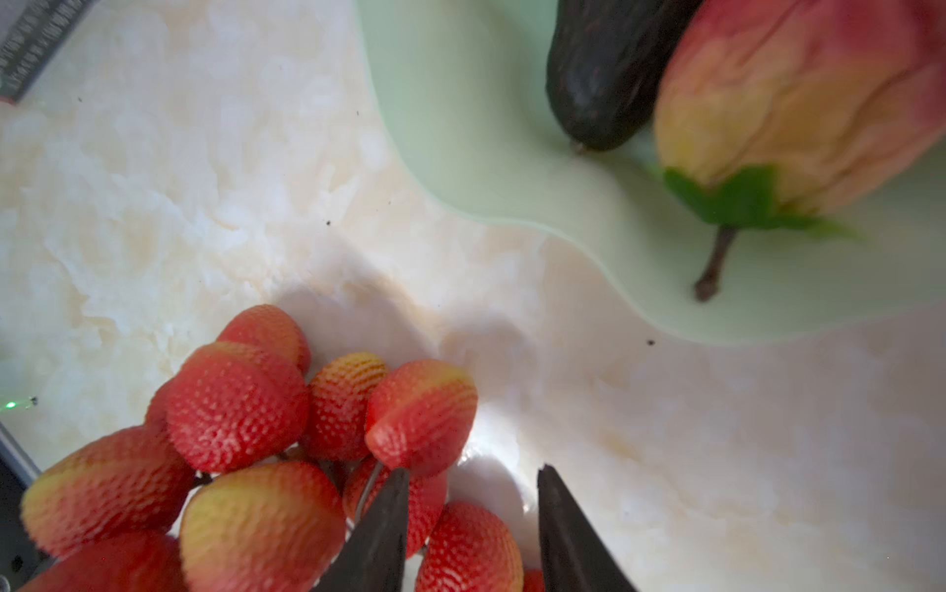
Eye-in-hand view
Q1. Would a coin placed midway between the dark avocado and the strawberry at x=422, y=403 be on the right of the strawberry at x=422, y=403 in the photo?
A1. yes

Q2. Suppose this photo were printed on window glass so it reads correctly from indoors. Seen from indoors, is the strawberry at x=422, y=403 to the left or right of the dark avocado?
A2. left

